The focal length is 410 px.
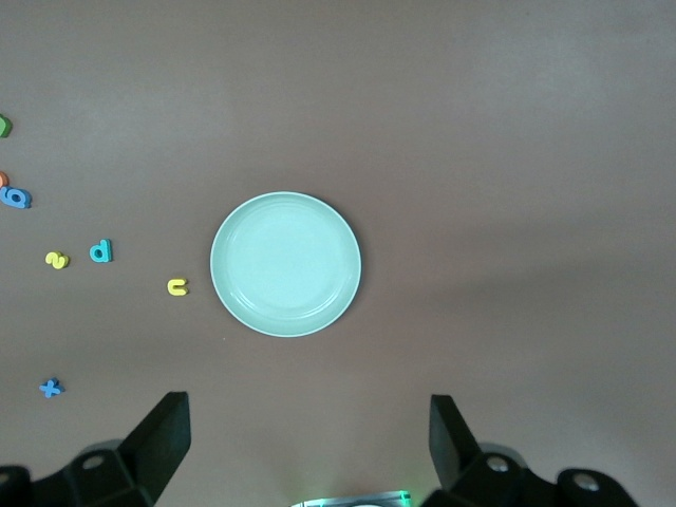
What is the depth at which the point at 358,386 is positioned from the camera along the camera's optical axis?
61.2 centimetres

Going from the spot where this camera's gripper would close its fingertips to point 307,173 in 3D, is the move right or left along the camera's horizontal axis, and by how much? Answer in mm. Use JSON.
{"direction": "left", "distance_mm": 32}

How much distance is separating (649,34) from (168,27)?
23.27 inches

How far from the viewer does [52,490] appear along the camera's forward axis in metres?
0.101

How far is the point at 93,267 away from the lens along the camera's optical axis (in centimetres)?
56.5

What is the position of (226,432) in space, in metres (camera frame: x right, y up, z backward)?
(-0.177, -0.275, -0.630)

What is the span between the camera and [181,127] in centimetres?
52.2

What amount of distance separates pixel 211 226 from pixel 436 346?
362 millimetres

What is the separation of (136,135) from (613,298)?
0.692 metres

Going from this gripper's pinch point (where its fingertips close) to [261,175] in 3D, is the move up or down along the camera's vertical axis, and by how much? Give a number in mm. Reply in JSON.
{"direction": "up", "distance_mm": 164}

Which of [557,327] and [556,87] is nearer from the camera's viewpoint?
[556,87]

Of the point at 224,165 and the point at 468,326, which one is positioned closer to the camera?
the point at 224,165

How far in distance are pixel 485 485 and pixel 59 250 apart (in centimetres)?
62.9

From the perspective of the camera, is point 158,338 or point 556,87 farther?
point 158,338

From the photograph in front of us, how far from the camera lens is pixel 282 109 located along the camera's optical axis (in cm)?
51.8

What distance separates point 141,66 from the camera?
0.504m

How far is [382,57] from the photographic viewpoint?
0.505m

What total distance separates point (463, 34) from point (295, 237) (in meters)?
0.330

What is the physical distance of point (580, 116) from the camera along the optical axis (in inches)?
20.62

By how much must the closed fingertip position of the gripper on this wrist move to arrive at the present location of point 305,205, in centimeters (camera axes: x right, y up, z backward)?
(-3.5, 12.5, -37.1)

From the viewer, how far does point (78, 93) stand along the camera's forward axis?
0.511 m

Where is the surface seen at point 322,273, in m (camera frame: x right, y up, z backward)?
(-0.025, -0.025, -0.564)

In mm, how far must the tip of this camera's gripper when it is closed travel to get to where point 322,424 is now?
506

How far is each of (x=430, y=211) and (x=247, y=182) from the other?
24.7 centimetres

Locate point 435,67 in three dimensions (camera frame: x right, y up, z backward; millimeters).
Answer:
(119, 235, -508)
